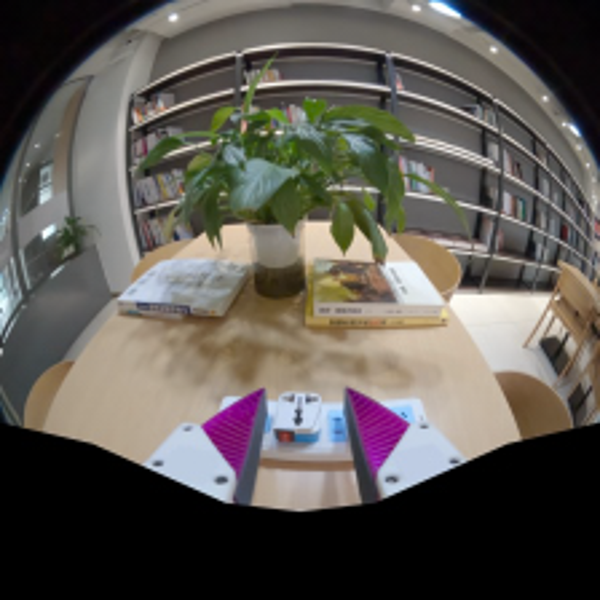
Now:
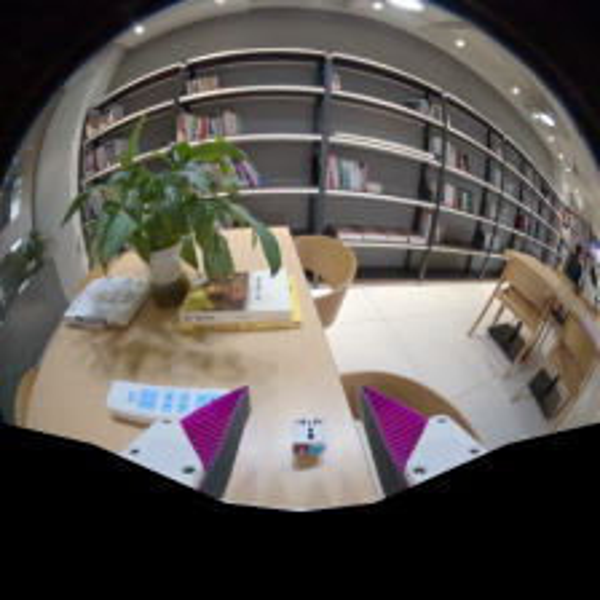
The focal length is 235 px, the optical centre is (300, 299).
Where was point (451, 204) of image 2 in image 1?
[509, 212]
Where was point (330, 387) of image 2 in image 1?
[490, 388]
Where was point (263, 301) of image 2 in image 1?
[411, 294]
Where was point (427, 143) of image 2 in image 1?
[484, 148]
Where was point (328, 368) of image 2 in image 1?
[483, 368]
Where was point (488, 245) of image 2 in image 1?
[539, 255]
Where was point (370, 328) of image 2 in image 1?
hidden
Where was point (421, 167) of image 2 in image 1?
[482, 173]
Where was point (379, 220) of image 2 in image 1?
[444, 225]
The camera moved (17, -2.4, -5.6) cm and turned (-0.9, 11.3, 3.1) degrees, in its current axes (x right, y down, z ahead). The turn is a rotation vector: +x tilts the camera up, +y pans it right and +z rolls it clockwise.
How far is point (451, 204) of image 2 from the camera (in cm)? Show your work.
In image 1: (509, 212)
Lens distortion: too large to triangulate
Depth by eye ≈ 180.5 cm
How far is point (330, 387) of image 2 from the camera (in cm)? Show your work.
In image 1: (490, 388)
Lens distortion: too large to triangulate
Depth by eye ≈ 31.6 cm
